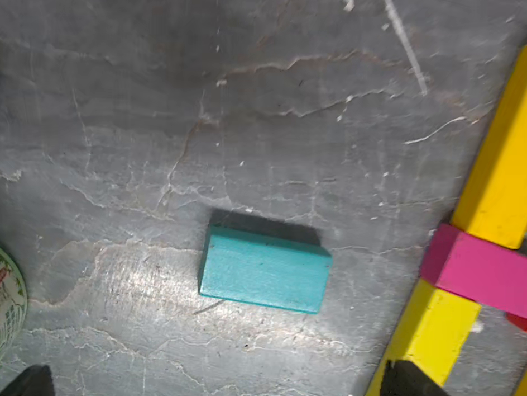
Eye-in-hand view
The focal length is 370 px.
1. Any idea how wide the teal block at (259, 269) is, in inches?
About 1.2 in
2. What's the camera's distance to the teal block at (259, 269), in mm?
About 176 mm
